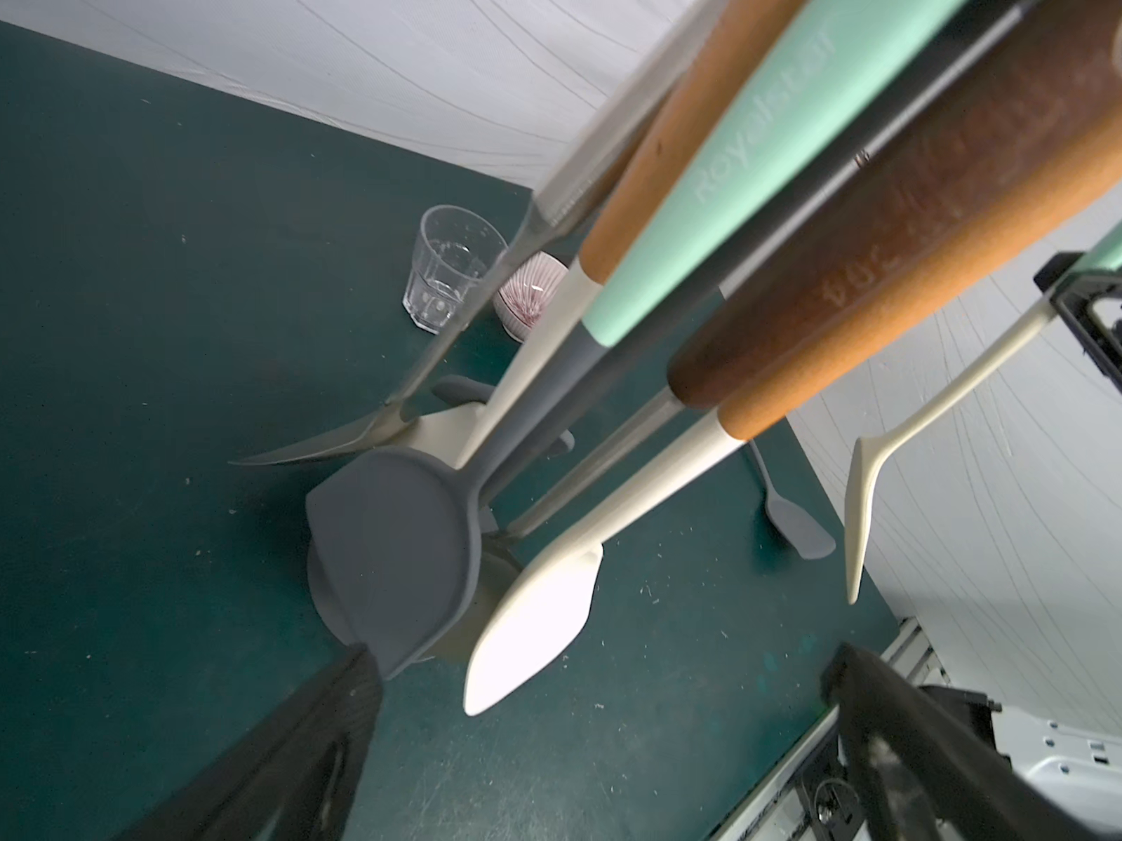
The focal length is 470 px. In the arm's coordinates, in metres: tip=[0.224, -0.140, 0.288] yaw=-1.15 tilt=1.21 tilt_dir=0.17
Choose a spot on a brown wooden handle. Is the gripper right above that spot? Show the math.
Brown wooden handle: at (1060, 109)
Spot straight below the gripper: (339, 758)
Offset right in the picture ≈ 0.012 m
Offset up in the picture ≈ 0.056 m
Picture right, in the arm's axes = (cos(yaw), sin(yaw)) = (cos(-1.15), sin(-1.15)) = (0.408, -0.913)
Picture up, in the arm's axes = (-sin(yaw), cos(yaw)) = (0.913, 0.408)
Move = offset right × picture right + offset up × picture up = 0.012 × (0.408, -0.913) + 0.056 × (0.913, 0.408) = (0.056, 0.012) m
Target = tip + move = (0.224, -0.140) + (0.056, 0.012) = (0.280, -0.128) m
Distance to move = √(0.056² + 0.012²) = 0.057 m
Lined up (within 0.02 m)? 0.057 ≥ 0.02, so no
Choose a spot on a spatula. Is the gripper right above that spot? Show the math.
Spatula: at (579, 182)
Spot straight below the gripper: (339, 758)
Offset right in the picture ≈ -0.023 m, ignoring height (the point only appears right of the landing spot because of the viewpoint)
Offset up in the picture ≈ 0.127 m
Picture right, in the arm's axes = (cos(yaw), sin(yaw)) = (cos(-1.15), sin(-1.15)) = (0.408, -0.913)
Picture up, in the arm's axes = (-sin(yaw), cos(yaw)) = (0.913, 0.408)
Move = offset right × picture right + offset up × picture up = -0.023 × (0.408, -0.913) + 0.127 × (0.913, 0.408) = (0.107, 0.073) m
Target = tip + move = (0.224, -0.140) + (0.107, 0.073) = (0.331, -0.067) m
Distance to move = √(0.107² + 0.073²) = 0.130 m
Lined up (within 0.02 m)? 0.130 ≥ 0.02, so no
